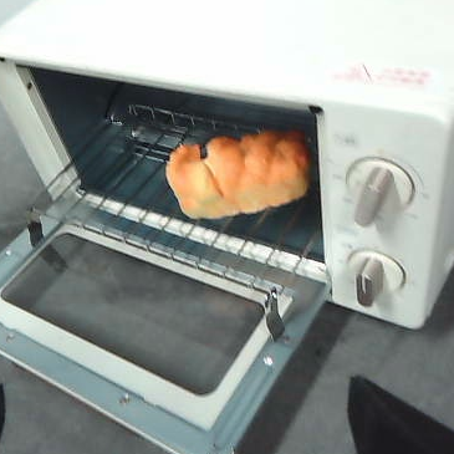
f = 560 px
With 10 cm more along my pointing direction, would I still be short of the bread near (x=255, y=173)?
Yes
How much lateral travel brings the tool tip in line with the bread near (x=255, y=173)?
Right by 5.6 cm
Give the along-axis distance from the fingertip plane to the oven.
32.7 cm
From the wrist camera, does the oven show up left or right of the gripper?
Left
